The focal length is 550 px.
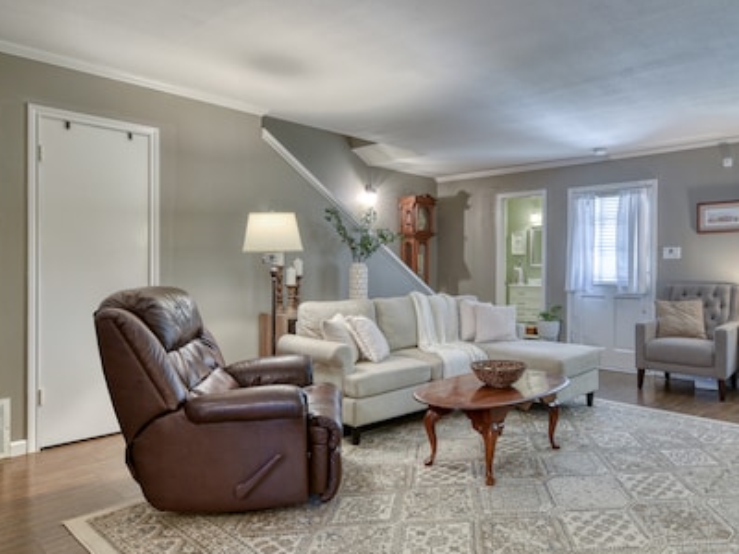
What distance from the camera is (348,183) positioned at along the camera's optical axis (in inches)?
235

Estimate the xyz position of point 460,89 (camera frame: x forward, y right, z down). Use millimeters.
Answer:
(3899, 664, -1351)

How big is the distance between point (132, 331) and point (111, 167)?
1856 mm

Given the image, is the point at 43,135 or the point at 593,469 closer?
the point at 593,469

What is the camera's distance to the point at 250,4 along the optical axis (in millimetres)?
2693

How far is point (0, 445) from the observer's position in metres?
3.40

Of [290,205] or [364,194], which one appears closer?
[290,205]

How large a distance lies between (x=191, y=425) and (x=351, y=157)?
4081mm

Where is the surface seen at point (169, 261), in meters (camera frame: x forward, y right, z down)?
(4.09, -1.44, -0.12)

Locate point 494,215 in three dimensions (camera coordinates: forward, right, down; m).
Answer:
(7.14, 1.65, -0.82)

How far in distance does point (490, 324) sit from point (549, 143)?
2.12 metres

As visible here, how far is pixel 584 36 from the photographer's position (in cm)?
293

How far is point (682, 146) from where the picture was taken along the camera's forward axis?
5.46 meters

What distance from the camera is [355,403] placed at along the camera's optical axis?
11.3ft

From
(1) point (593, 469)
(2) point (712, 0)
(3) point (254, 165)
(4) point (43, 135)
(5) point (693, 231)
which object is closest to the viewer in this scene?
(2) point (712, 0)

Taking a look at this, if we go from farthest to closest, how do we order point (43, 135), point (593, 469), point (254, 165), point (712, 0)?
point (254, 165) → point (43, 135) → point (593, 469) → point (712, 0)

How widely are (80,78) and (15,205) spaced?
36.5 inches

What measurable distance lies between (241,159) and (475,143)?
7.96 feet

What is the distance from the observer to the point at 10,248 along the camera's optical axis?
3415 mm

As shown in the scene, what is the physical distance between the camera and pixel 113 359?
244cm

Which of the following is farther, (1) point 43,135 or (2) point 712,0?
(1) point 43,135

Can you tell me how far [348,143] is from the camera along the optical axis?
5859mm

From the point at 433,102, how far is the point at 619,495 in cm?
300
